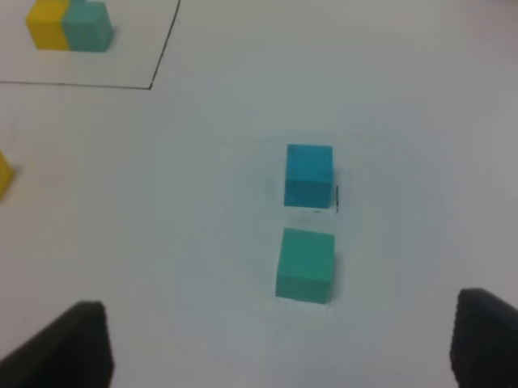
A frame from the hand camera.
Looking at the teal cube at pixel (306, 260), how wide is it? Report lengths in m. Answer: A grasp on the teal cube at pixel (306, 260) requires a jaw opening of about 0.041 m.
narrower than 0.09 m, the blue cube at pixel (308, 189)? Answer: Yep
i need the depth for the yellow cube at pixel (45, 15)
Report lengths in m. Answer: In this image, the depth of the yellow cube at pixel (45, 15) is roughly 0.540 m.
